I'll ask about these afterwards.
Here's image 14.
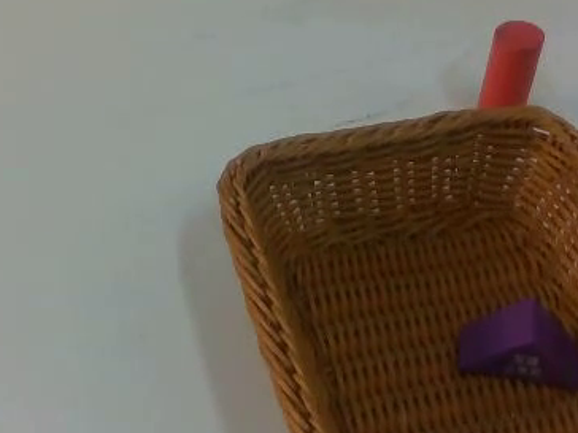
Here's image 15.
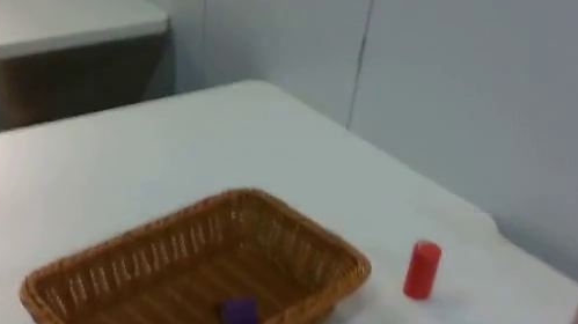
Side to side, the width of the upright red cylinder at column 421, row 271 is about 2.9 cm.
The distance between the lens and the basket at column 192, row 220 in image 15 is 74.3 cm.
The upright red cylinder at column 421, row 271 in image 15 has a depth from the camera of 72.8 cm.
